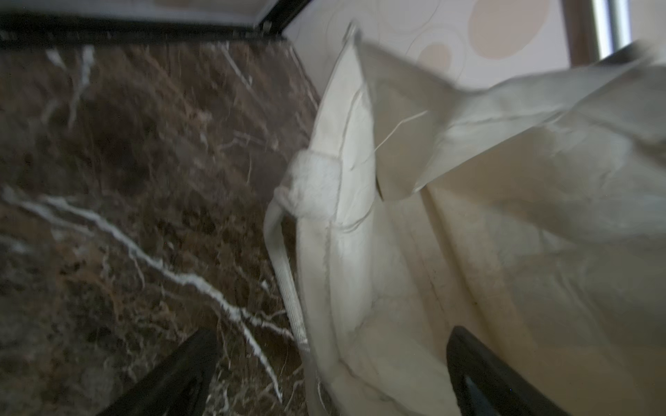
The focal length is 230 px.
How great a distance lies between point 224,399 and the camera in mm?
184

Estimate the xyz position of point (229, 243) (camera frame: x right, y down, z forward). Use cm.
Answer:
(-9.6, 3.1, 22.4)

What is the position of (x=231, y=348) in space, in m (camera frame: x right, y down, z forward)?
(-0.083, 0.112, 0.199)

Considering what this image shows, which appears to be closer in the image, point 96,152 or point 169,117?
point 96,152

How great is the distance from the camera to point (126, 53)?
197mm

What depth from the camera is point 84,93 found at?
0.165 m

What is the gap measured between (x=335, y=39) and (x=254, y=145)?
0.308 meters

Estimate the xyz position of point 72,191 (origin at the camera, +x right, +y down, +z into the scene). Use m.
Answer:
(-0.162, -0.010, 0.147)

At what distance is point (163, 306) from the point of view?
0.553ft

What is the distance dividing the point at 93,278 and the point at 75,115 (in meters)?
0.104

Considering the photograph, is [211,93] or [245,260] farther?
[211,93]

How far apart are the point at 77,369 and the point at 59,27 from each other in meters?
0.233

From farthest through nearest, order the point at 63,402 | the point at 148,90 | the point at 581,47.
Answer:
the point at 581,47, the point at 148,90, the point at 63,402

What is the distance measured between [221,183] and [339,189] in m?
0.161

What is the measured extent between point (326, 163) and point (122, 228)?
0.155 m

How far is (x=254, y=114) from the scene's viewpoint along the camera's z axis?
30.4cm

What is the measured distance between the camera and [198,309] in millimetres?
186

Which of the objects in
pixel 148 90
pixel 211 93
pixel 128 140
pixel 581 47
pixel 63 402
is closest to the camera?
pixel 63 402

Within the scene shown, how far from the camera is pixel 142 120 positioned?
0.192 meters

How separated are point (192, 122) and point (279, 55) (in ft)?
0.787

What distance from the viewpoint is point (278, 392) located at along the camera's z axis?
0.222 m

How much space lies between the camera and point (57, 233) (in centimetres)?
13.7
